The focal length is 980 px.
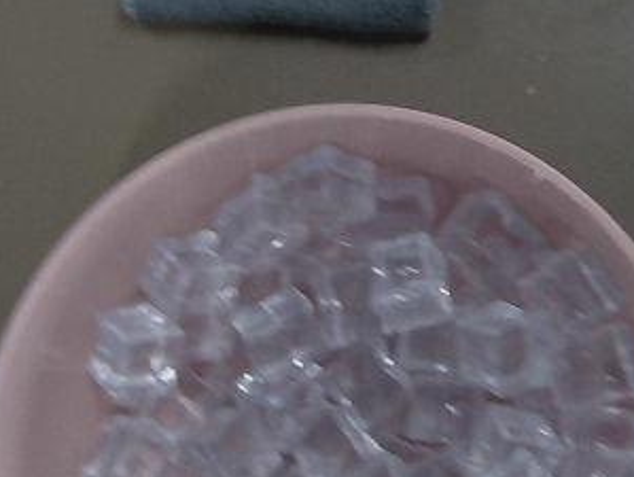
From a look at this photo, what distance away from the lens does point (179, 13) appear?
0.377 metres

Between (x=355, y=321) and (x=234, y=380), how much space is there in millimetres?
44

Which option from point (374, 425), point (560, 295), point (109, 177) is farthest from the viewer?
point (109, 177)

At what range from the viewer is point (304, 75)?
1.238ft

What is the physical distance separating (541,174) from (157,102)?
0.178 metres

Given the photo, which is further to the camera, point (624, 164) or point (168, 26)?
point (168, 26)

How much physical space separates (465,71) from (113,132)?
0.457 ft

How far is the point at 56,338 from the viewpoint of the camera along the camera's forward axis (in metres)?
0.300

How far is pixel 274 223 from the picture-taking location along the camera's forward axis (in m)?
0.313

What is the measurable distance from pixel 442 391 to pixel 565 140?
11.1 centimetres

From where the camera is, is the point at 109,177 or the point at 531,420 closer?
the point at 531,420

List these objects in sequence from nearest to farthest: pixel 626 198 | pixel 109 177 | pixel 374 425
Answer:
pixel 374 425
pixel 626 198
pixel 109 177

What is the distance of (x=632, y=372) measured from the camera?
0.279 metres

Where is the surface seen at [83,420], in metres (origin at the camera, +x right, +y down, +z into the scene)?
(-0.073, 0.057, 0.322)

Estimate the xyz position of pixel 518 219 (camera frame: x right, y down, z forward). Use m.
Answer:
(0.061, -0.006, 0.294)

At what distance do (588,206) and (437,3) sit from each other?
5.45 inches

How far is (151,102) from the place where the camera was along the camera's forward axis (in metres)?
0.387

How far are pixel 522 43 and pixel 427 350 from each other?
5.09 inches

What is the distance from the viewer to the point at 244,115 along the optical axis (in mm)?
380

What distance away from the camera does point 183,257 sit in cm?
31.8

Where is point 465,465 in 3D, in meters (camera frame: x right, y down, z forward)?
(0.045, 0.069, 0.305)

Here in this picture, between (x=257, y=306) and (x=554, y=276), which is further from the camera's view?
(x=257, y=306)

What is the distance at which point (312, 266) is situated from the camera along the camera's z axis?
31.7 centimetres
